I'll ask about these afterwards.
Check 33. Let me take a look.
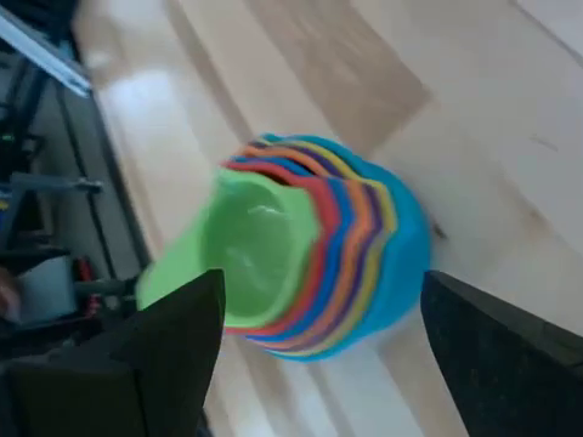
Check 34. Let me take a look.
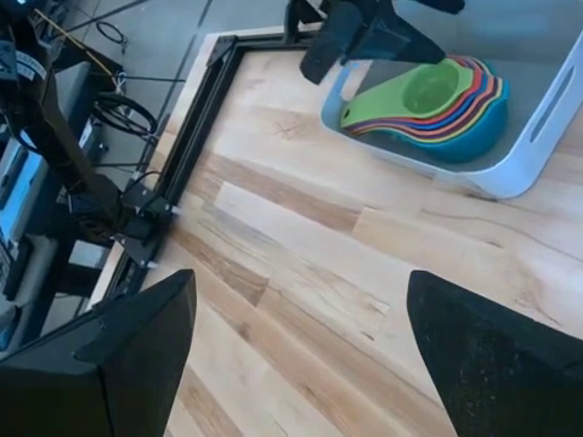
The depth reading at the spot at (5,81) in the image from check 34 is 382 mm.
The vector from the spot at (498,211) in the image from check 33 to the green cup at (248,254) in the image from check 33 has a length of 98 mm.
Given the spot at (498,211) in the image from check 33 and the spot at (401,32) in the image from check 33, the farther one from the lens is the spot at (401,32) in the image from check 33.
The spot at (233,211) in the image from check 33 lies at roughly 147 mm from the camera.
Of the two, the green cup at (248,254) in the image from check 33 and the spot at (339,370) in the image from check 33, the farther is the spot at (339,370) in the image from check 33.
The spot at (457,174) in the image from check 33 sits 163 mm from the camera.
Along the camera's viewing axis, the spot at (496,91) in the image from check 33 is 155 mm out.
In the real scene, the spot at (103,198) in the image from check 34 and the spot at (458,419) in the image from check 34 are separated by 637 mm, point to point.
